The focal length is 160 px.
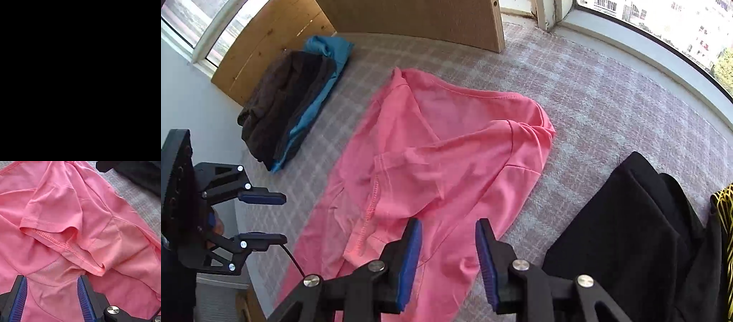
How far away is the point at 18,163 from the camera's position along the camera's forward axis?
0.243m

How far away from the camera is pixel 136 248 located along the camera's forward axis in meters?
0.227

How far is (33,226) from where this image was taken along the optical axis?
0.209 metres

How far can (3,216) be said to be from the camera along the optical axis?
0.207m

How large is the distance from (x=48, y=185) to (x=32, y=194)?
0.029 m

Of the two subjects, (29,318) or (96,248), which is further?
(96,248)

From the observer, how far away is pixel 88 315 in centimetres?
8.3

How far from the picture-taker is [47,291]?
0.619 ft

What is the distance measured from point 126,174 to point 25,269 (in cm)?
24.1

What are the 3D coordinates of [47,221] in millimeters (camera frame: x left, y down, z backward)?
(45, -27, -217)

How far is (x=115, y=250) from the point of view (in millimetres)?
221

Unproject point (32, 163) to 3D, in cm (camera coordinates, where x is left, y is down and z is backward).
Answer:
(7.9, -13.4, -24.6)

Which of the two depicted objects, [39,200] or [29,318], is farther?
[39,200]

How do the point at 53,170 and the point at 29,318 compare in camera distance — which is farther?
the point at 53,170

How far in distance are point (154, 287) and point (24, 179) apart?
260 millimetres

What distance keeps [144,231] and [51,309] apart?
0.169 m

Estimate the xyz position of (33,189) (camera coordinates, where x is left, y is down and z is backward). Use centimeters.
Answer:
(7.1, -8.0, -23.1)

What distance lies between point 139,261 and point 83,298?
151 mm

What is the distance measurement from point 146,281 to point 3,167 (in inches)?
11.73

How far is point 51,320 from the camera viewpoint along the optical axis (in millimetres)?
178

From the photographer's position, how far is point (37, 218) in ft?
0.705
